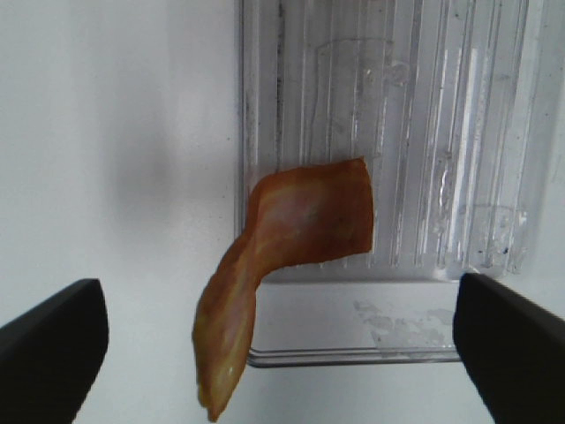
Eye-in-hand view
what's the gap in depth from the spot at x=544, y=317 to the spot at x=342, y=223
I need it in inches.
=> 3.7 inches.
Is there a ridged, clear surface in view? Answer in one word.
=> Yes
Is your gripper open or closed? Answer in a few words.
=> It is open.
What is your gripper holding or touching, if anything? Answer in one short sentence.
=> Your gripper isn't holding anything.
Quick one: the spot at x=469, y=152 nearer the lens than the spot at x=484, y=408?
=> Yes.
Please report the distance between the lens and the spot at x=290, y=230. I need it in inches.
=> 7.3 inches.
